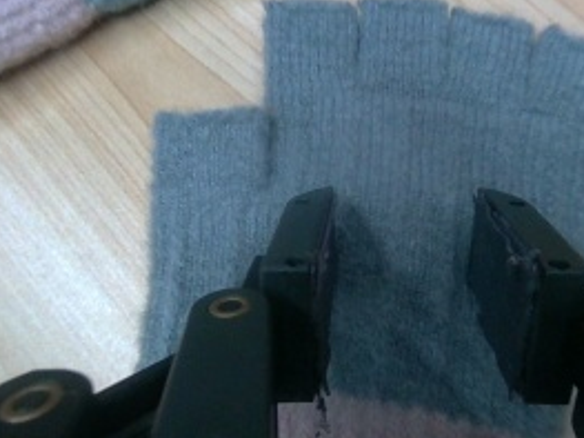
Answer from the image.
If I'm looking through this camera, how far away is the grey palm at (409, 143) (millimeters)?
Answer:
I'd estimate 100 millimeters.
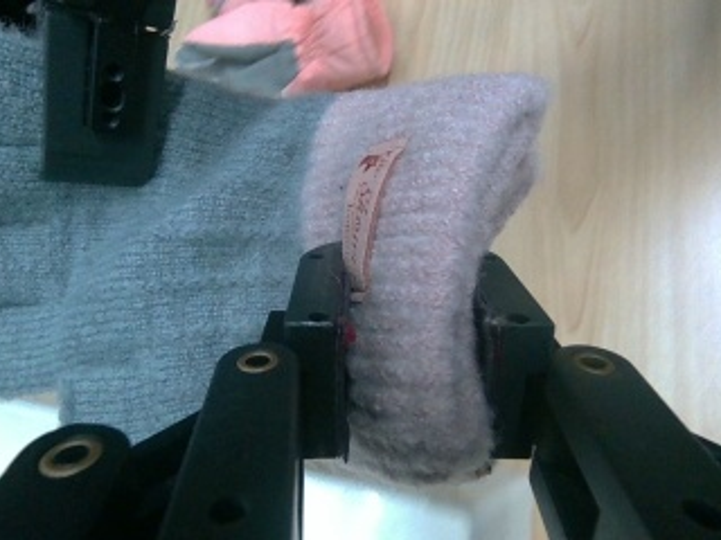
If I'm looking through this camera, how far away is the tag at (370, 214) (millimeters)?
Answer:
I'd estimate 96 millimeters.
